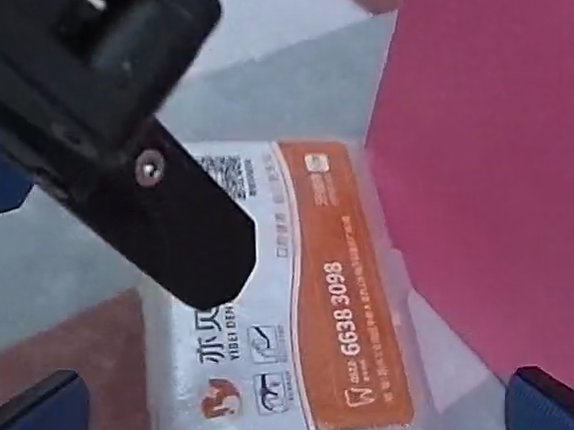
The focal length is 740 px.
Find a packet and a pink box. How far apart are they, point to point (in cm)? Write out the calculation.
Packet: at (306, 321), depth ≈ 16.0 cm
Pink box: at (556, 202), depth ≈ 14.6 cm
Offset across the image ≈ 5.7 cm
Depth offset = 16.0 - 14.6 = 1.4 cm
Total distance = sqrt(offset across the image^2 + depth offset^2) = sqrt(5.7^2 + 1.4^2) = 5.9 cm
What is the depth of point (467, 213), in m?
0.172
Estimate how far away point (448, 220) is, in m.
0.180
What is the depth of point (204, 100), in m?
0.245
